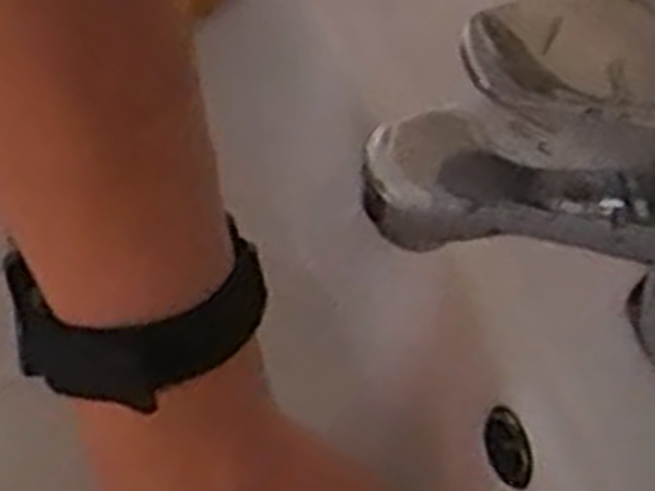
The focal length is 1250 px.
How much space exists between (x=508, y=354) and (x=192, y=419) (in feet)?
0.463

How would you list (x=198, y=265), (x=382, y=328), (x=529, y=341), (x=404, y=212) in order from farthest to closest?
(x=382, y=328)
(x=529, y=341)
(x=198, y=265)
(x=404, y=212)

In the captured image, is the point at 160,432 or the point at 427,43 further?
the point at 427,43

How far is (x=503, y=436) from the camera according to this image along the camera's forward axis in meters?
0.414

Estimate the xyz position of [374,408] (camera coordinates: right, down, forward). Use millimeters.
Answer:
(19, 66, 509)

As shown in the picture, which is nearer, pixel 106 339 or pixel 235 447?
pixel 106 339

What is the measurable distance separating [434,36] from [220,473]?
7.72 inches

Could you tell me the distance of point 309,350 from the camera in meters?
0.527

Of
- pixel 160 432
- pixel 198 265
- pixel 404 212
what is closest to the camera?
pixel 404 212

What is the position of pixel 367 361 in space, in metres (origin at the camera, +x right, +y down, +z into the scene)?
(0.016, 0.047, 0.510)

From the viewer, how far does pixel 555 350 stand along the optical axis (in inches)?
17.49

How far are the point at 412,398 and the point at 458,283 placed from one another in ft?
0.187

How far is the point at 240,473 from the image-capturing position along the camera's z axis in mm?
368

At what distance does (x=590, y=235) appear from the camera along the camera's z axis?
1.001 ft

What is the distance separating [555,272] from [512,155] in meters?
0.140

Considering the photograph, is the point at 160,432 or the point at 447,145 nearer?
the point at 447,145

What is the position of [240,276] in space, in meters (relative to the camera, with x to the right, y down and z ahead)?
(-0.025, 0.009, 0.356)

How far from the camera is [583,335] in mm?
439

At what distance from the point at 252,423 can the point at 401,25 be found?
182 mm

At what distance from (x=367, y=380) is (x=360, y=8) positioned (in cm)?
14.9

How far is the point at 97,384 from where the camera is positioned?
13.05 inches

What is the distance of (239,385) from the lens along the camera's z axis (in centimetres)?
36.7

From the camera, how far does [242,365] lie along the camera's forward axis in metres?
0.367
